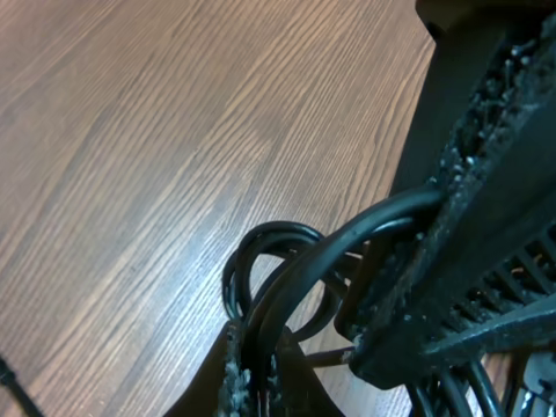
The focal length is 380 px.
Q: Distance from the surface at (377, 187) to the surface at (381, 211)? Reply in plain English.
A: The distance is about 0.329 m.
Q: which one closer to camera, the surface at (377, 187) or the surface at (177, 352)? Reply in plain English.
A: The surface at (177, 352) is nearer.
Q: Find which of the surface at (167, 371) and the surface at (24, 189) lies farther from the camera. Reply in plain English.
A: The surface at (24, 189), I'd say.
